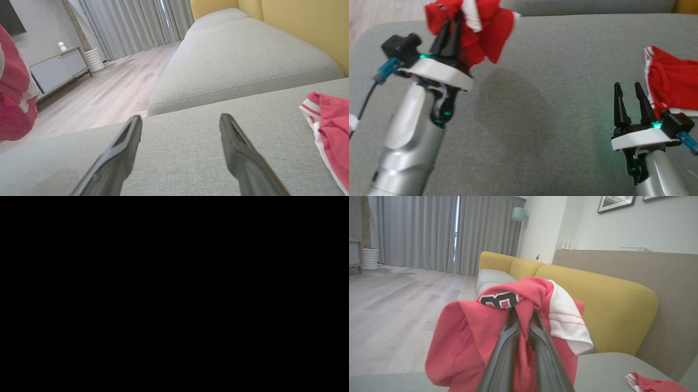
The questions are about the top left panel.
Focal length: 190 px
Who is nearer to the camera, the point at (174,46) or the point at (40,185)?
The point at (40,185).

Camera distance of the point at (308,86)? (Unit: m) Round it.
~0.4m.

Along the camera's viewing axis, how much farther is the point at (52,89) than the point at (340,115)? (Unit: m) Round it.
~2.1m.

Tell me the distance from the viewpoint to the point at (148,70). (Unit: m) Round it.
~2.3m.

How far is the point at (340,115) to the point at (148,70)? (Unit: m) Round it.
~2.2m.

Along the viewing direction, how far away is the point at (105,62)? (Unit: m) Round it.
~3.9m.

Please compute the straight-line distance between the point at (308,86) and the point at (105,62). (Unit: m) Round it.
~3.9m.

